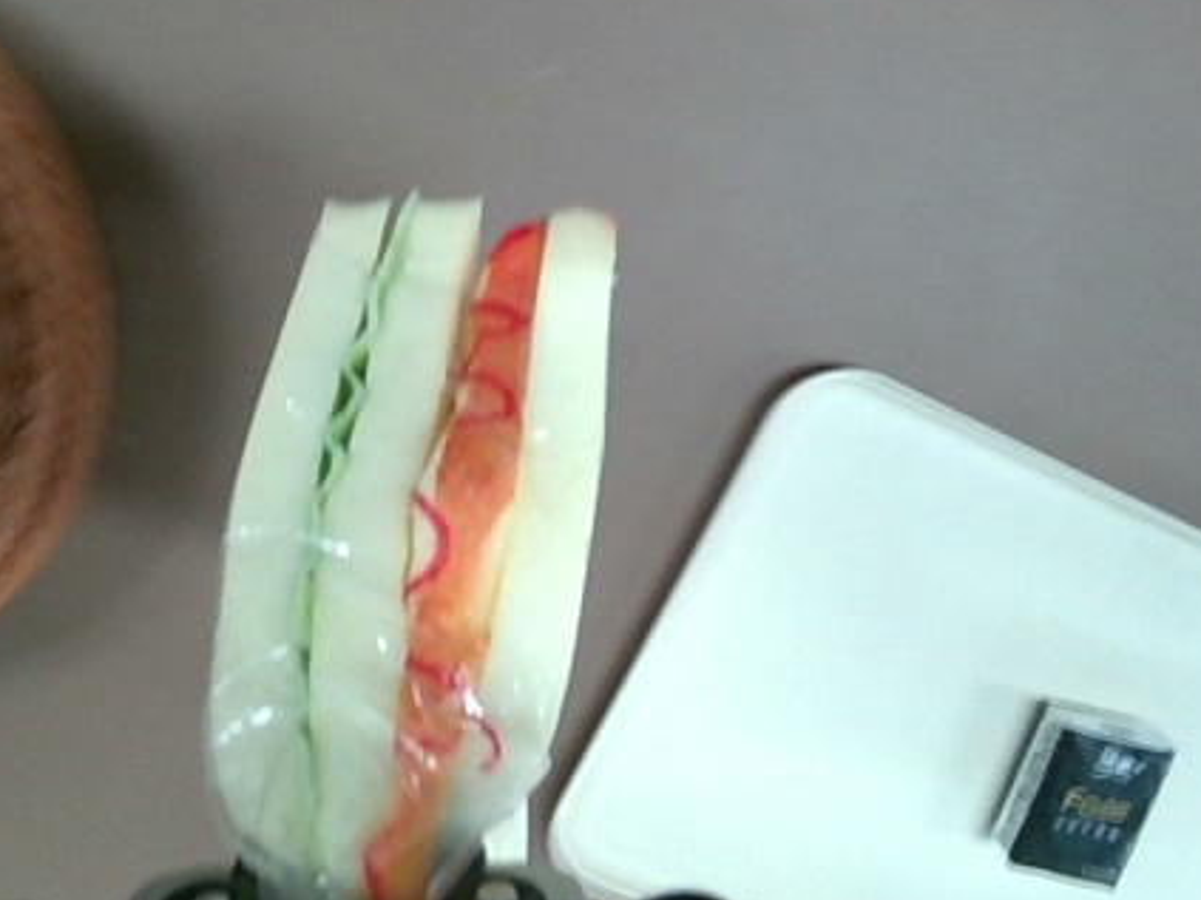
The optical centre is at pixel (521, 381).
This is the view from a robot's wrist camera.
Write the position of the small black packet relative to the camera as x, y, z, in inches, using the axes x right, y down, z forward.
9.8, 7.2, 19.1
